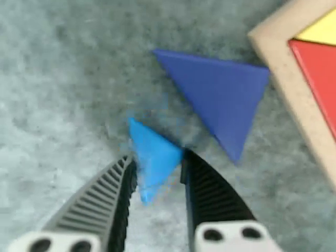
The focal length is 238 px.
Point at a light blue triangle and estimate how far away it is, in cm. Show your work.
Pixel: (153, 154)
Edges: (137, 161), (182, 153)
Size in pixels = √((182 - 137)² + (161 - 153)²) = 46 px
Physical size ≈ 2.3 cm
Depth = focal length × physical size / size in pixels = 238 × 2.3 / 46 = 11.9 cm
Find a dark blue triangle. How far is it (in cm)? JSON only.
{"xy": [220, 96], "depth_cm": 10.1}
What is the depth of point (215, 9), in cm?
9.2
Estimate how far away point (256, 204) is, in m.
0.135
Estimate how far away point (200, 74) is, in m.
0.098
